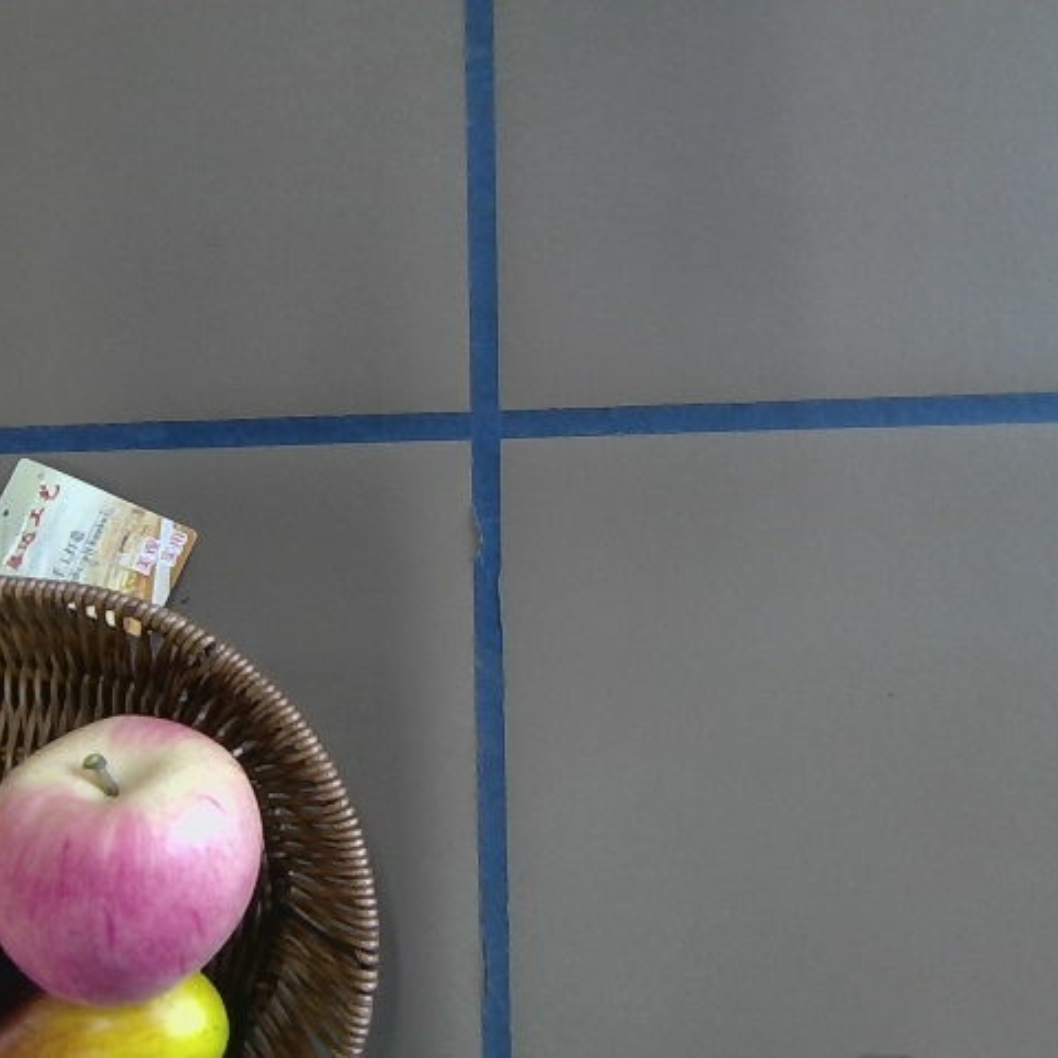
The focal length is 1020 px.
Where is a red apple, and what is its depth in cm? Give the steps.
Pixel: (117, 854)
Opposite edges: (53, 743), (191, 972)
Span in pixels = √((191 - 53)² + (972 - 743)²) = 267 px
Real span ≈ 7.9 cm
Depth = focal length · real span / span in pixels = 1020 · 7.9 / 267 = 30.2 cm
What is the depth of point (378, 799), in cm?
36.1
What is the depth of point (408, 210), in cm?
36.0
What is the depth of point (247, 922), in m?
0.36
